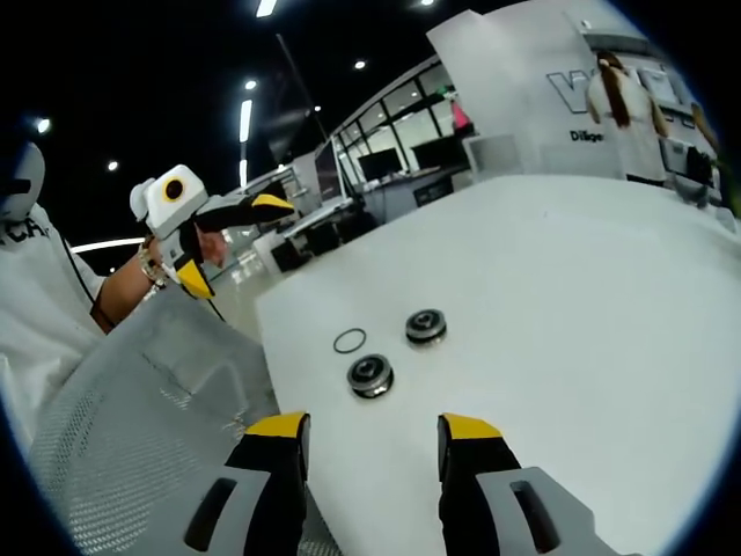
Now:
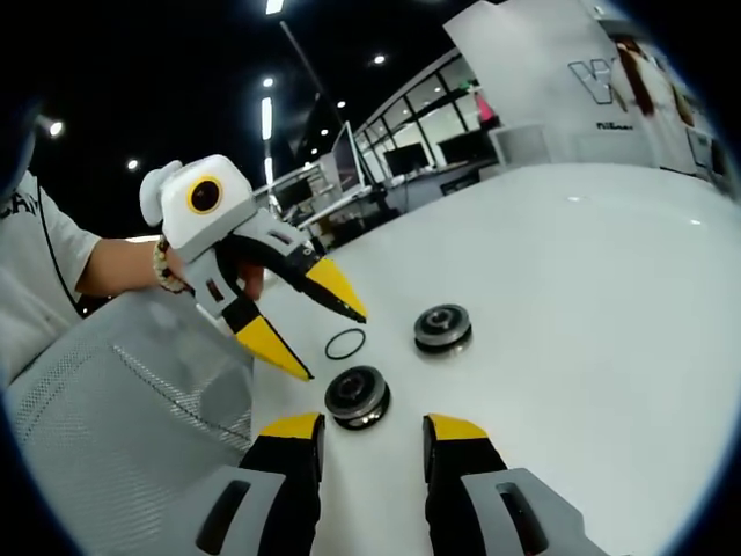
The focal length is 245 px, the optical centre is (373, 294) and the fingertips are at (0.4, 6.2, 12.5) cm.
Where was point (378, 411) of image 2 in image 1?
[385, 386]
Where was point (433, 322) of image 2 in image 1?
[419, 322]
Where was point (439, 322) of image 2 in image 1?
[423, 322]
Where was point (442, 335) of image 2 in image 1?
[425, 331]
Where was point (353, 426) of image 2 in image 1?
[368, 396]
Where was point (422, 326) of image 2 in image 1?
[411, 324]
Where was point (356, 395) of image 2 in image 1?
[370, 374]
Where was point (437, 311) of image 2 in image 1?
[422, 313]
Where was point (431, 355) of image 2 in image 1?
[418, 344]
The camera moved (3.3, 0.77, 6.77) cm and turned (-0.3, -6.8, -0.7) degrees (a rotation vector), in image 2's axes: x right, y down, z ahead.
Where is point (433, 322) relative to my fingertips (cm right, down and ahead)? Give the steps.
In image 1: (419, 322)
Lens distortion: small
Corrected for the turn = (419, 322) rotated by (0.3, 6.8, 0.7) degrees = (450, 322)
Disparity in x = 450 - 433 = 17 px
Pixels from centre = 450 - 373 = 77 px
Depth = (focal length × move right - pixels from centre × move ahead) / disparity = (245 × 3.3 - 77 × 6.77) / 17 = (808.5 - 521.29) / 17 = 287.21 / 17 = 16.9 cm
Right of the camera = (x - centre x) × depth / focal length = (433 - 373) × 16.9 / 245 = 4.1 cm
Down from the camera = (y - centre y) × depth / focal length = (322 - 294) × 16.9 / 245 = 1.9 cm
Offset = (right, down, depth) - fingertips = (4.1, 1.9, 16.9) - (0.4, 6.2, 12.5) = (3.7, -4.3, 4.4) cm
If I closed now, would that point be between the fingertips? no
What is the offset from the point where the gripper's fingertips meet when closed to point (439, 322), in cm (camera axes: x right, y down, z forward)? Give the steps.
In image 1: (423, 322)
Lens distortion: small
Corrected for the turn = (423, 322) rotated by (0.3, 6.8, 0.7) degrees = (454, 322)
Disparity in x = 454 - 439 = 15 px
Pixels from centre = 454 - 373 = 81 px
Depth = (focal length × move right - pixels from centre × move ahead) / disparity = (245 × 3.3 - 81 × 6.77) / 15 = (808.5 - 548.37) / 15 = 260.13 / 15 = 17.3 cm
Right of the camera = (x - centre x) × depth / focal length = (439 - 373) × 17.3 / 245 = 4.7 cm
Down from the camera = (y - centre y) × depth / focal length = (322 - 294) × 17.3 / 245 = 2.0 cm
Offset = (right, down, depth) - fingertips = (4.7, 2.0, 17.3) - (0.4, 6.2, 12.5) = (4.3, -4.2, 4.8) cm
If I closed now, would that point be between the fingertips? no
